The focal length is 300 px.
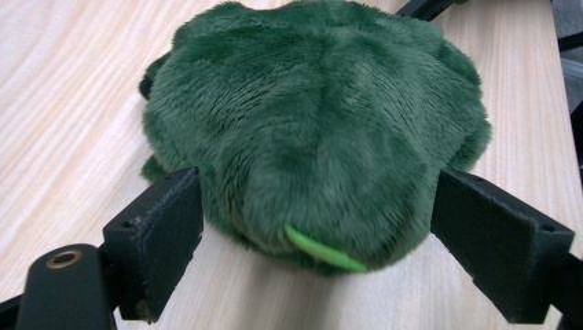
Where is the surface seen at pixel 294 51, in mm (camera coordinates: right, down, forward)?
(1, -46, 121)

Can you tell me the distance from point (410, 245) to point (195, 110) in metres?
0.097

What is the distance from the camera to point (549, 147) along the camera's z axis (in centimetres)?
19.2

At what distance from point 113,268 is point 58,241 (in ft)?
0.353

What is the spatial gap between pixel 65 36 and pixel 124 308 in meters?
0.206

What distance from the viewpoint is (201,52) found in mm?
128

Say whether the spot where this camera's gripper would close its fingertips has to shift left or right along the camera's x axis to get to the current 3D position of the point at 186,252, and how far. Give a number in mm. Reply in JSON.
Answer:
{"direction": "left", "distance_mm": 40}

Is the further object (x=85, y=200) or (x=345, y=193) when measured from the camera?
(x=85, y=200)

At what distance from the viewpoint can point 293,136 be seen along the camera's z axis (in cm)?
10.5

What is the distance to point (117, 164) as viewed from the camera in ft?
0.528

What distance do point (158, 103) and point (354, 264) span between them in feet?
0.345

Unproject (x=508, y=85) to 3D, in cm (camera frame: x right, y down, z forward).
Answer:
(15.5, -5.7, 21.1)

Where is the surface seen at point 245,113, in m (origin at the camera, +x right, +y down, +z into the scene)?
(-0.018, -0.020, 0.114)

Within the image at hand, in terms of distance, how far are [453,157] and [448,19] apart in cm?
16.3

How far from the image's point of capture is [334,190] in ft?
0.336

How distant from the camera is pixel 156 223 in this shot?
70mm

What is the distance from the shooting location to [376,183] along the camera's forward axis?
0.108m

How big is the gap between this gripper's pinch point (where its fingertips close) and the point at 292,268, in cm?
5.5

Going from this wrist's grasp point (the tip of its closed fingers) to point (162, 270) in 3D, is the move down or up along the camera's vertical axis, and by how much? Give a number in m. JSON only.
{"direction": "down", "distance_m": 0.019}

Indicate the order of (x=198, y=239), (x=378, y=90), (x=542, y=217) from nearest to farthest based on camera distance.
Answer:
(x=542, y=217) < (x=198, y=239) < (x=378, y=90)

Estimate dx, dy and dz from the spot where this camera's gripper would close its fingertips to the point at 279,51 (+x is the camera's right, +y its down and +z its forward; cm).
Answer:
(-1.4, -5.4, 0.8)

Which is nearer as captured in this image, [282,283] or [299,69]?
[299,69]

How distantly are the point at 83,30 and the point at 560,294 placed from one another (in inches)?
10.54

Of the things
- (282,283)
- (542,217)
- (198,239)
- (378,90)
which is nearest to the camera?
(542,217)

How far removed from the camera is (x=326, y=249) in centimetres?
10.2

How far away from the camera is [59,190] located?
0.152 meters

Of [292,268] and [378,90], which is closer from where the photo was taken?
[378,90]
